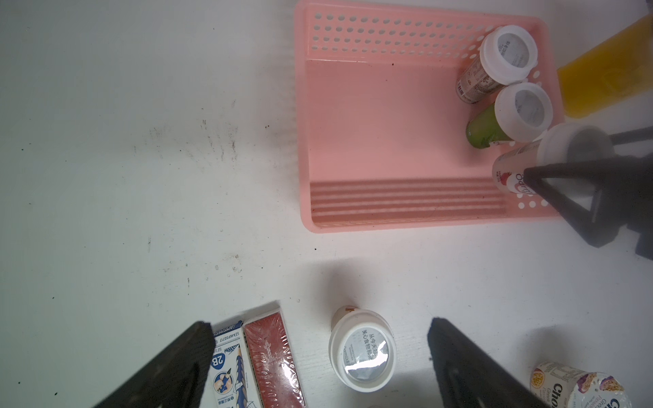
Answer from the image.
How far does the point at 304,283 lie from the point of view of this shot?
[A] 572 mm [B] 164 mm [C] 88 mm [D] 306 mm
D

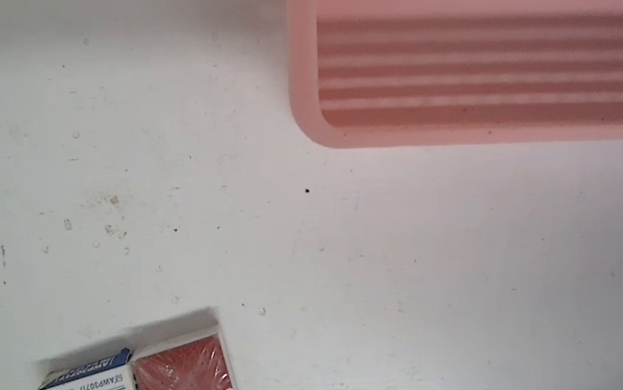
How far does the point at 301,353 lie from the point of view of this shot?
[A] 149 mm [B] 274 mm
B

